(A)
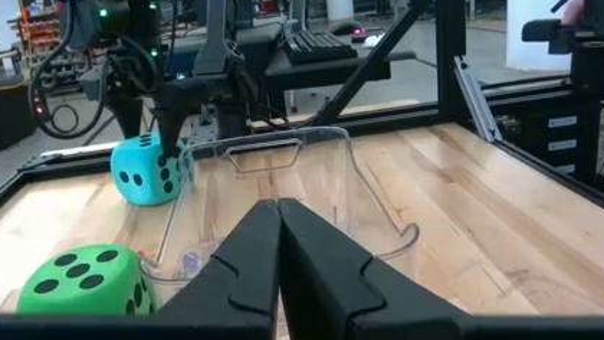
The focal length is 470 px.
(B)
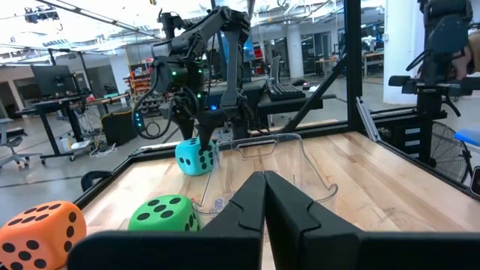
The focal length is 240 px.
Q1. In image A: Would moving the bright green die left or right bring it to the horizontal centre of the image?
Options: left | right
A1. right

